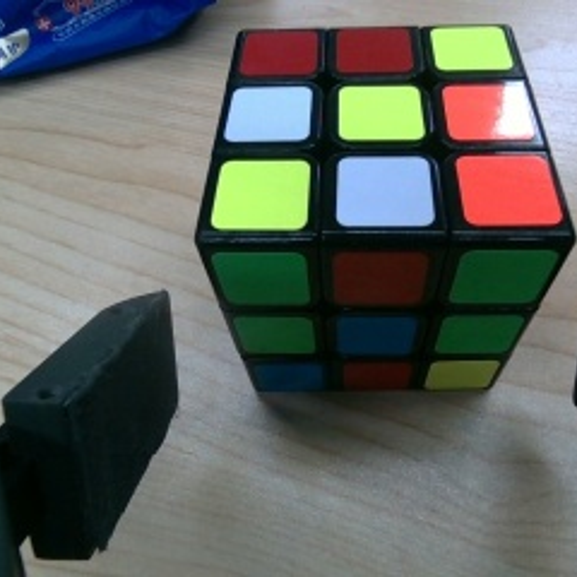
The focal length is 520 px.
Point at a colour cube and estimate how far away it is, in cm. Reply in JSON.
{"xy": [385, 232], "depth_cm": 7.6}
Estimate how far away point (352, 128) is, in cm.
8.9
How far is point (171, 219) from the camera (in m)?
0.154
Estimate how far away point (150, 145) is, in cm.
17.2
